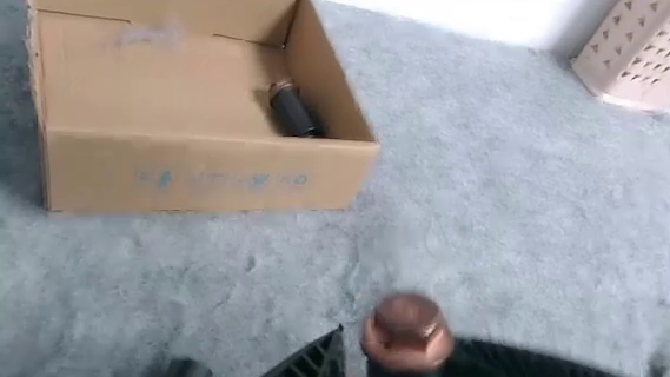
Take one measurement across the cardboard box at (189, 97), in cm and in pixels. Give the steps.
True size: about 15.4 cm
Edge pixels: (34, 97), (353, 97)
Apparent size = 353 - 34 = 319 px
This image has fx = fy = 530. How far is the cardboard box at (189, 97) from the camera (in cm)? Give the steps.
Distance from the camera = focal length * true size / apparent size = 530 * 15.4 / 319 = 25.6 cm
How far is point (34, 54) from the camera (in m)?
0.22
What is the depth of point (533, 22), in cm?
54.5
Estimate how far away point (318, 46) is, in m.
0.33
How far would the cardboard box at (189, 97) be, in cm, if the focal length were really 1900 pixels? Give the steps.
Distance from the camera = focal length * true size / apparent size = 1900 * 15.4 / 319 = 91.7 cm
